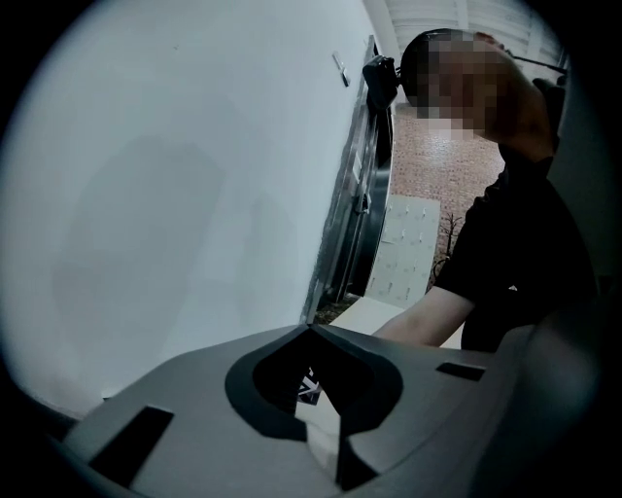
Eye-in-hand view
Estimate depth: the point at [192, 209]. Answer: 0.18 m
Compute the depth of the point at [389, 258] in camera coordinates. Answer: 2.04 m
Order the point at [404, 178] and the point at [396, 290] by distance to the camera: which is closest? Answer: the point at [396, 290]
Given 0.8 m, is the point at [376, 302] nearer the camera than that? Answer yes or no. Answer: no
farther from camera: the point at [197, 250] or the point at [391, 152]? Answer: the point at [391, 152]
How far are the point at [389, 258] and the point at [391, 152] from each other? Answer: 1.83 m
